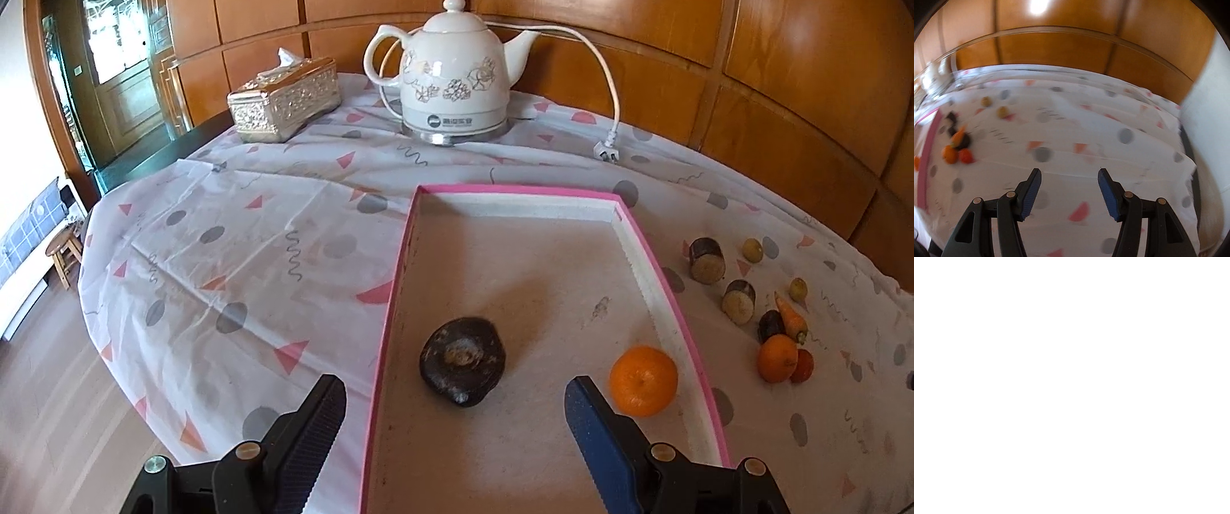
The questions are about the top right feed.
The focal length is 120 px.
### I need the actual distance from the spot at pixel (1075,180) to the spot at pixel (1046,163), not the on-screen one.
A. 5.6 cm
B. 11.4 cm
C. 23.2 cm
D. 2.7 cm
A

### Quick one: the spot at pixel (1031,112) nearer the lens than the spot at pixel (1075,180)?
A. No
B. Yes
A

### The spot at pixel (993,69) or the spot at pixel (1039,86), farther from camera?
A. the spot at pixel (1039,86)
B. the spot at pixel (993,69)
B

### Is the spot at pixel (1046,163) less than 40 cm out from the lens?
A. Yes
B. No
A

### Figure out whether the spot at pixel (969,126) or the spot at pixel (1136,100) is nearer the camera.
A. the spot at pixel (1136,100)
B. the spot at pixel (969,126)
B

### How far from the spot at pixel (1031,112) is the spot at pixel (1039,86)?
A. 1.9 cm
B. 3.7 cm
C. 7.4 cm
C

